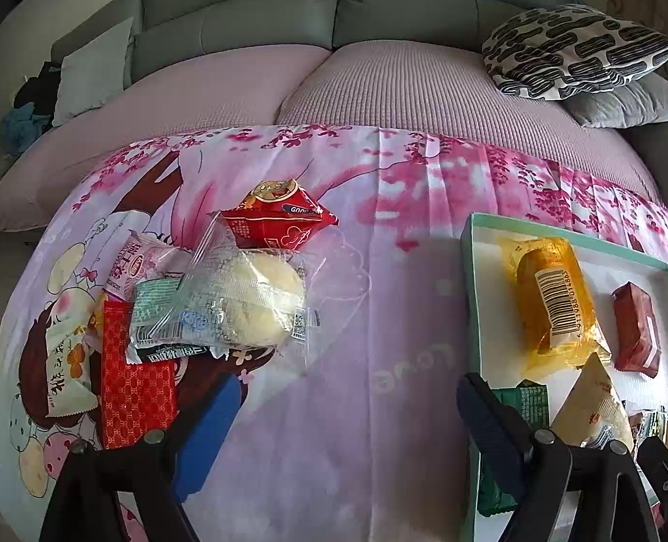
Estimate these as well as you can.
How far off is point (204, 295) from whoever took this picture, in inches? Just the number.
5.5
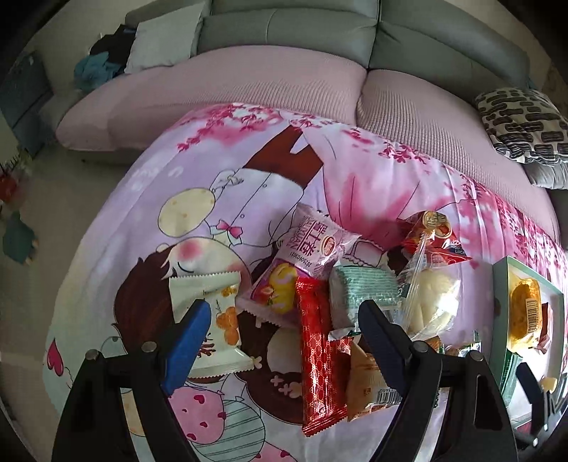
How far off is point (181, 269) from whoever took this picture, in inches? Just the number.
7.5
